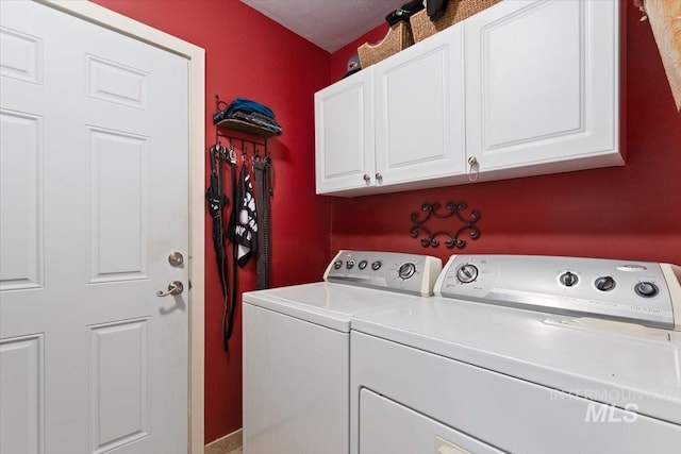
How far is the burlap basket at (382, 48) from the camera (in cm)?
157.2
